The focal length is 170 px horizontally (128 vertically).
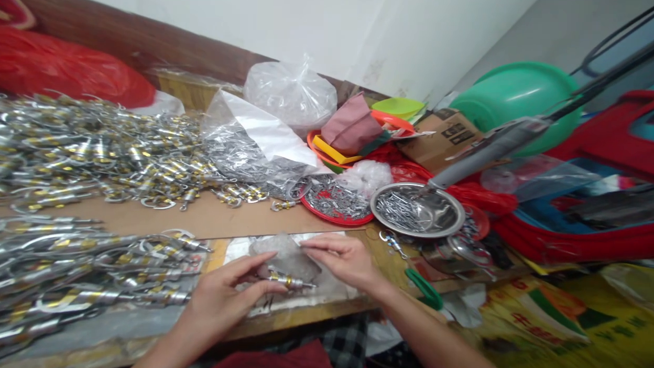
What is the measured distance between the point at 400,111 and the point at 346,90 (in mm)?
235

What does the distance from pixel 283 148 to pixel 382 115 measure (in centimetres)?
29.9

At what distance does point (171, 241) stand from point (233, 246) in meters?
0.093

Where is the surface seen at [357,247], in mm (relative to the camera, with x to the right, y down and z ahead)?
(39, 110, 218)

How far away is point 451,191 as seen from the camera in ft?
1.700

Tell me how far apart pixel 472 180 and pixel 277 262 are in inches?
27.34

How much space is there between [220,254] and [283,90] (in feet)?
1.713

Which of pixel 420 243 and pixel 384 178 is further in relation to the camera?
pixel 384 178

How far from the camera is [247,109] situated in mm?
394

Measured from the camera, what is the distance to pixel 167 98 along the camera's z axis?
1.714 ft

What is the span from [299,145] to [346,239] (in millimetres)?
390

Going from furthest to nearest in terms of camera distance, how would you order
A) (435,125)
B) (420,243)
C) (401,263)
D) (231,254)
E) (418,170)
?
(418,170), (435,125), (420,243), (401,263), (231,254)

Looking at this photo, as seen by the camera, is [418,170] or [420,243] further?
[418,170]

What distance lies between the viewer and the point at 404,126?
0.504 metres

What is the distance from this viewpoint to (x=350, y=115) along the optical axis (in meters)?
0.437

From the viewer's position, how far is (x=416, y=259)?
1.295 feet

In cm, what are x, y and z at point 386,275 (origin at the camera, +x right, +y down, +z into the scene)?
(12.1, 25.1, 34.7)

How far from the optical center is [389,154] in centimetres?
58.8

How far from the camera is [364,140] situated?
17.83 inches

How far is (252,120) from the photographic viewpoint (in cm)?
40.6

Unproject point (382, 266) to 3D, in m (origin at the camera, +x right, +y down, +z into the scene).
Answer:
(0.118, 0.236, 0.360)

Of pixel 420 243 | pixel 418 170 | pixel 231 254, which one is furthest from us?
pixel 418 170

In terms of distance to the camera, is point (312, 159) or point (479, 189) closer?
point (312, 159)
